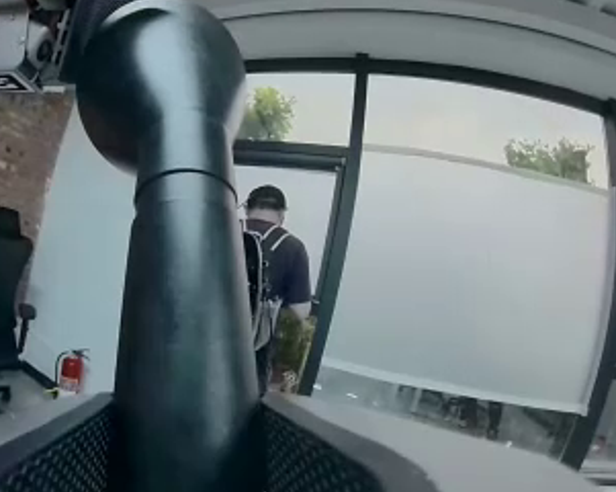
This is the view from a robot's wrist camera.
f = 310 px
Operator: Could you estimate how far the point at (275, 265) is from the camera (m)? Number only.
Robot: 1.31
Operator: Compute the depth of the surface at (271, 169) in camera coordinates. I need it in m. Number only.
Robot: 1.86
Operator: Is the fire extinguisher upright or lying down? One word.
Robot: Upright
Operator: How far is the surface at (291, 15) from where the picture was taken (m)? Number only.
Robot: 1.66
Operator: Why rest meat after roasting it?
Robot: Resting lets the juices settle back through the meat so it stays moist when cut.
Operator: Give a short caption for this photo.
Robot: Person with a backpack by a glass door
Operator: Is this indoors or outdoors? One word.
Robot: Indoors
